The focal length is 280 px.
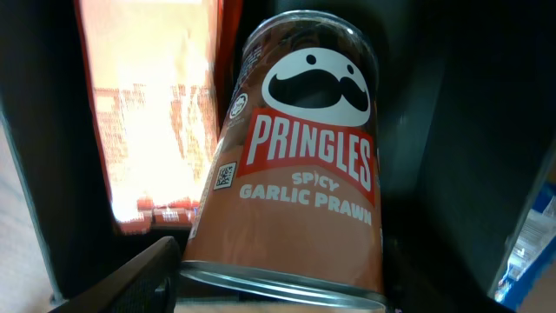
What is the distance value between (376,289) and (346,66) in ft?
0.26

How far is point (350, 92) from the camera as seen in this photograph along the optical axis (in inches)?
4.15

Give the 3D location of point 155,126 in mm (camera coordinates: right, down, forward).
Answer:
(-53, -13, 123)

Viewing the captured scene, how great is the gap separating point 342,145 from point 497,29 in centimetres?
10.7

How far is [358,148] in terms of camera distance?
97 mm

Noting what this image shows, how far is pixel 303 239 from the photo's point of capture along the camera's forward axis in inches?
2.99

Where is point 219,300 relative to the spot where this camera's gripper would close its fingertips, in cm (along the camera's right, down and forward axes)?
(-2.6, 3.3, 3.7)

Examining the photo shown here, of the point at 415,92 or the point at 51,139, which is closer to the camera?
the point at 51,139

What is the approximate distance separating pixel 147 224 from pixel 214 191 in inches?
3.05

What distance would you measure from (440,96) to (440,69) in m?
0.02

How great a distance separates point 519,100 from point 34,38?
0.20m

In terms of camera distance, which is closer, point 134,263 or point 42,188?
point 134,263

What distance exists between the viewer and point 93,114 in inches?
4.79

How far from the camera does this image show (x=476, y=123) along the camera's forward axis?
143 millimetres

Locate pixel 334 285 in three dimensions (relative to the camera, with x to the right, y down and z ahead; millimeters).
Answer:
(15, 33, 72)

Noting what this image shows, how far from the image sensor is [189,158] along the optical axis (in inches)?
5.11

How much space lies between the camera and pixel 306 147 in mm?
91

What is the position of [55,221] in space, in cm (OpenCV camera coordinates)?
(-9.3, 2.8, 11.8)

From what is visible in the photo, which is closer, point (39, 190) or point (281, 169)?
point (281, 169)

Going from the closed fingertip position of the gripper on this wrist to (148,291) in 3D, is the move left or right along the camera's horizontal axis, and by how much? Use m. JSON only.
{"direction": "left", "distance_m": 0.032}

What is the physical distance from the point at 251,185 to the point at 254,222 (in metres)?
0.01

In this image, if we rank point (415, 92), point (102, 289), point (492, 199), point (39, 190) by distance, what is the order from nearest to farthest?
point (102, 289) < point (39, 190) < point (492, 199) < point (415, 92)

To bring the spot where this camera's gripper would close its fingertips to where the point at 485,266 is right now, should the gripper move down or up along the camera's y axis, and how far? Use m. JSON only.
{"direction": "down", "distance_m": 0.019}

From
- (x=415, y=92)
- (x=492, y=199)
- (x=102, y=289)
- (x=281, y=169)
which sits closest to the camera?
(x=102, y=289)

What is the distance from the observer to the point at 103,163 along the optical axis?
0.13m

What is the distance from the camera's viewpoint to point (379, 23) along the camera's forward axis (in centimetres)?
15.4

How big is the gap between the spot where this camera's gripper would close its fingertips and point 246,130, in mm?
44
